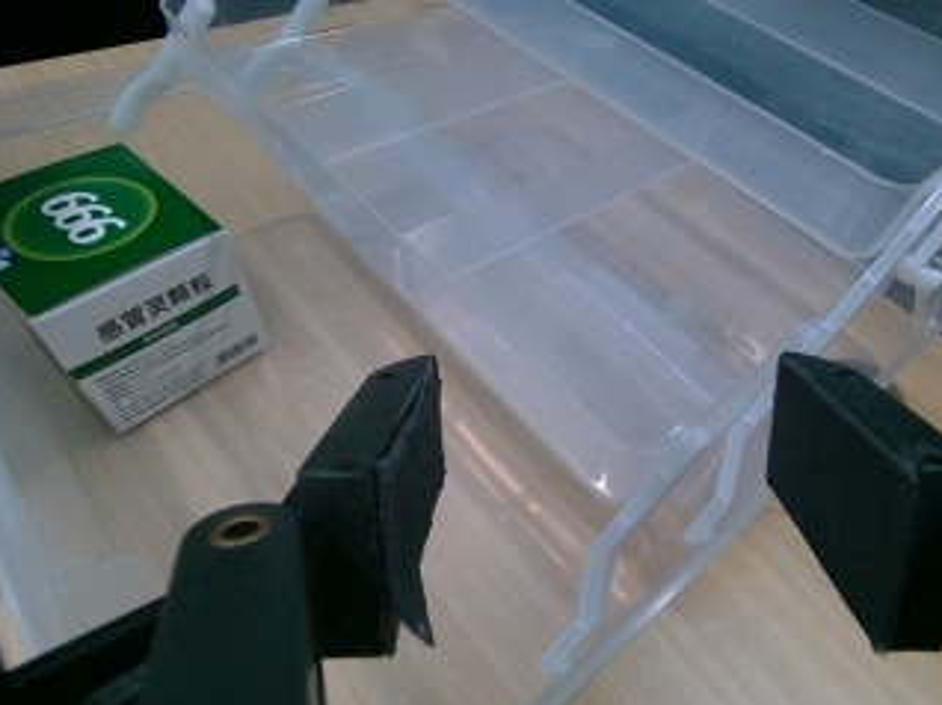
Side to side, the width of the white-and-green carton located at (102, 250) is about 7.8 cm.
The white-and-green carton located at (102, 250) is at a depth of 25.8 cm.
